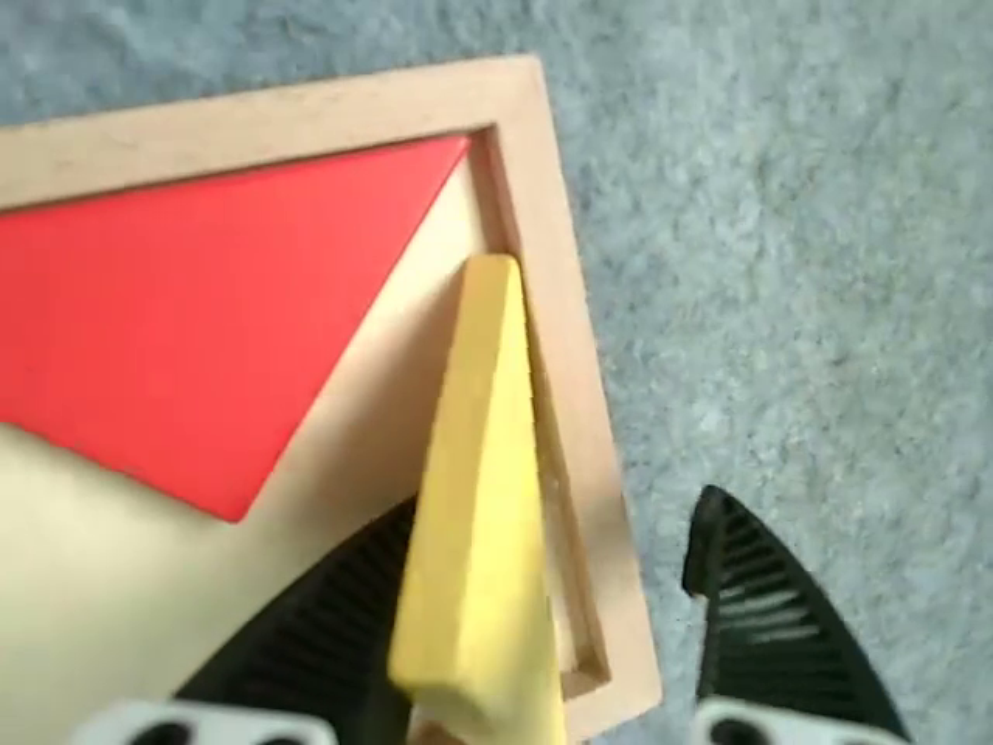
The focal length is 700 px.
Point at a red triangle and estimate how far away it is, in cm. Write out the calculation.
Position in the image: (204, 326)
Edge pixels: (217, 177), (268, 477)
Apparent span = √((268 − 217)² + (477 − 177)²) = 304 px
Physical span ≈ 4.3 cm
Depth = focal length × physical span ÷ apparent span = 700 × 4.3 ÷ 304 = 9.9 cm
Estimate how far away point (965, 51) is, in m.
0.150
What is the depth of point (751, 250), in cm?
13.7
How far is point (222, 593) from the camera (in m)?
0.109
